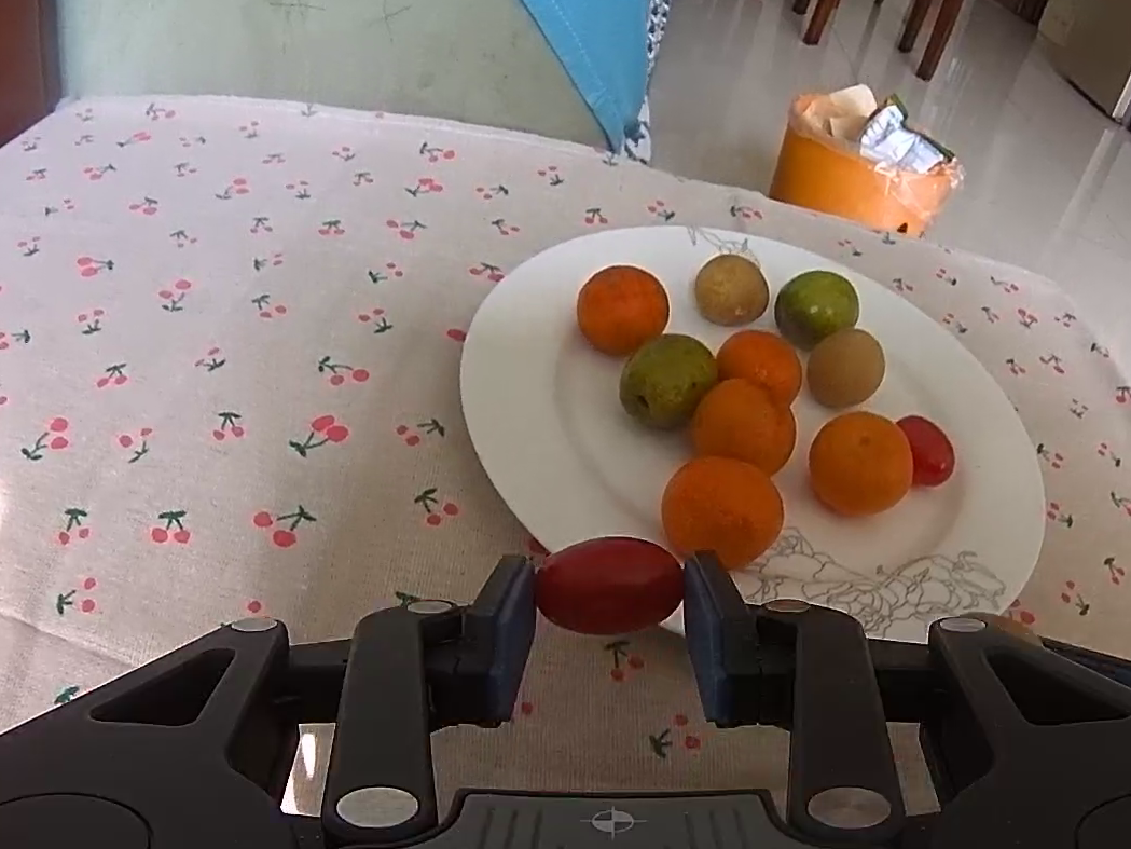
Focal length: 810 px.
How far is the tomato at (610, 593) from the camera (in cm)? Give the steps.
Real span ≈ 1.7 cm
Endpoints: (610, 537), (610, 635)
Span in the image = 635 − 537 = 98 px
Depth = focal length × real span ÷ span in the image = 810 × 1.7 ÷ 98 = 14.1 cm
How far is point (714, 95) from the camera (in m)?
1.496
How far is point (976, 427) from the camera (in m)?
0.284
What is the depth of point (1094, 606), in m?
0.241
